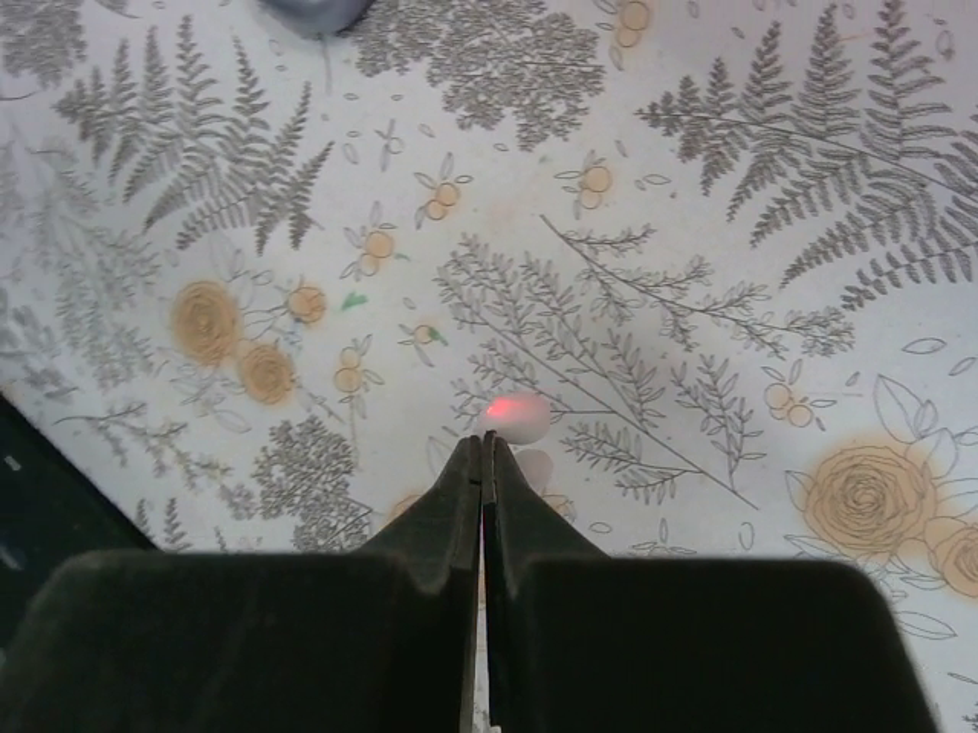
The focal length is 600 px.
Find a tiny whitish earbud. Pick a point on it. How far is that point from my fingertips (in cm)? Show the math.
Where the fingertips would meet: pixel (483, 450), depth ≈ 14.9 cm
Tiny whitish earbud: pixel (517, 416), depth ≈ 15.0 cm
Forward = object depth - fingertip depth = 15.0 - 14.9 = 0.1 cm
Right of the fingertips ≈ 0.8 cm
Down from the fingertips ≈ -0.8 cm
Distance = sqrt(forward^2 + right^2 + down^2) = sqrt(0.1^2 + 0.8^2 + (-0.8)^2) = 1.1 cm
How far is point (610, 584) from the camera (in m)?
0.033
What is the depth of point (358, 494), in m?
0.271
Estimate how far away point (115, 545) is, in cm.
31.9
